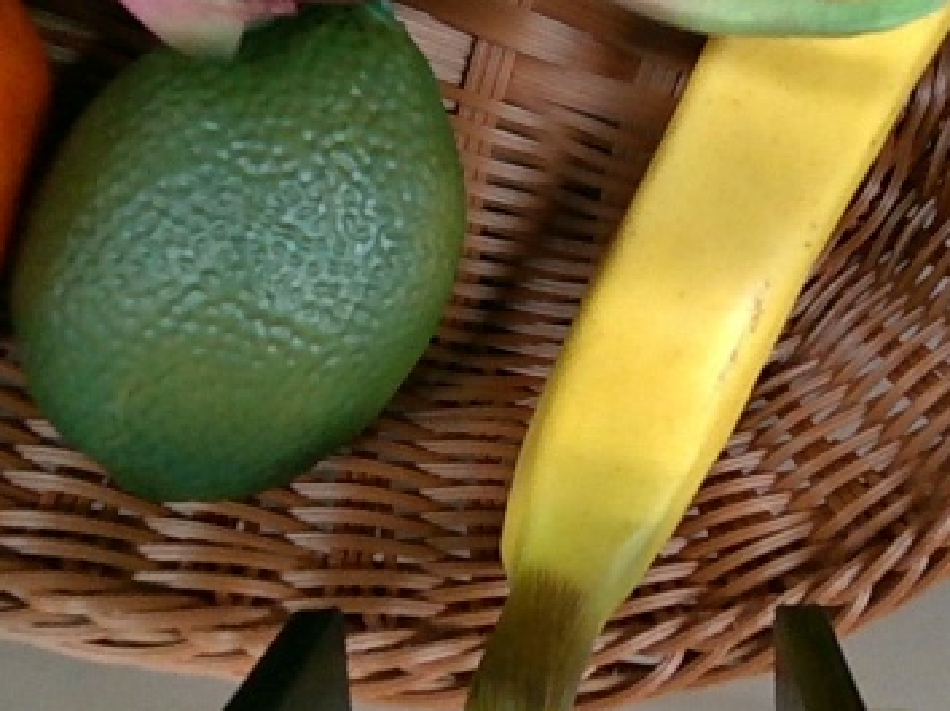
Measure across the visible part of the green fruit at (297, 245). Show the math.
True span ≈ 7.0 cm
Opposite edges: (11, 328), (465, 198)
Span in the image = √((465 - 11)² + (328 - 198)²) = 472 px
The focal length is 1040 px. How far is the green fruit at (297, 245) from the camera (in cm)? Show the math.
Distance = focal length · true span / span in the image = 1040 · 7.0 / 472 = 15.4 cm
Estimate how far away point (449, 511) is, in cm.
20.4
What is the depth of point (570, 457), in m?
0.170
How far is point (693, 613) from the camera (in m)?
0.191
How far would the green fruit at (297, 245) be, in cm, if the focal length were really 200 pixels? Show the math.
Distance = focal length · true span / span in the image = 200 · 7.0 / 472 = 3.0 cm
